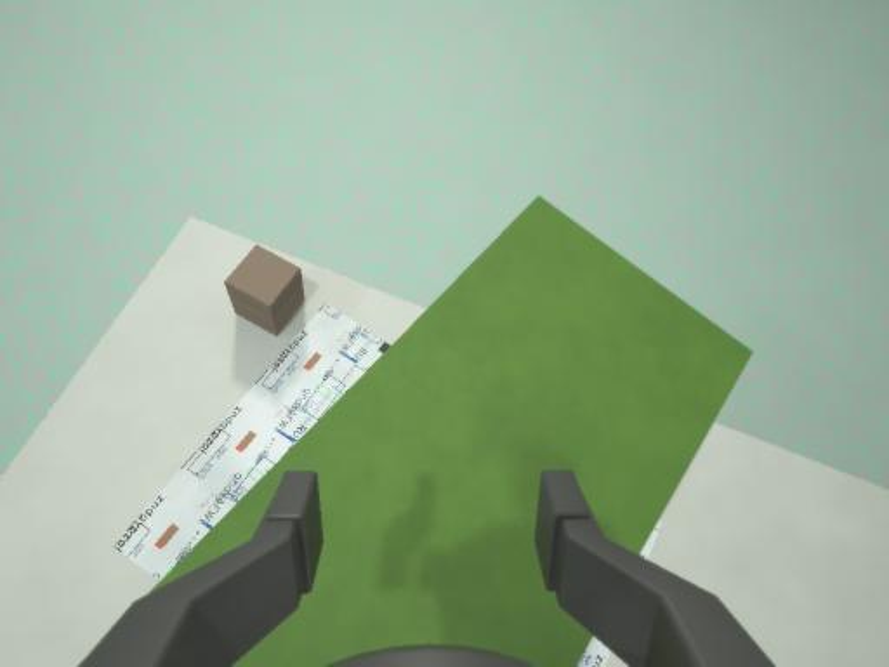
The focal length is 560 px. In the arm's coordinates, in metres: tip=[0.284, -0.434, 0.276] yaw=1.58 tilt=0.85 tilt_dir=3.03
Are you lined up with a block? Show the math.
Block: pixel (266, 290)
Going straight down, the gripper lands at: (379, 561)
Gap right in the image ≈ -0.084 m
Gap up in the image ≈ 0.167 m
Image right, in the arm's axes = (cos(yaw), sin(yaw)) = (cos(1.58), sin(1.58)) = (-0.009, 1.000)
Image up, in the arm's axes = (-sin(yaw), cos(yaw)) = (-1.000, -0.009)
Move = gap right * image right + gap up * image up = -0.084 * (-0.009, 1.000) + 0.167 * (-1.000, -0.009) = (-0.166, -0.086) m
New position = tip + move = (0.284, -0.434) + (-0.166, -0.086) = (0.118, -0.520) m
Distance to move = sqrt((-0.166)^2 + (-0.086)^2) = 0.187 m
Lined up (within 0.02 m)? 0.187 >= 0.02, so no
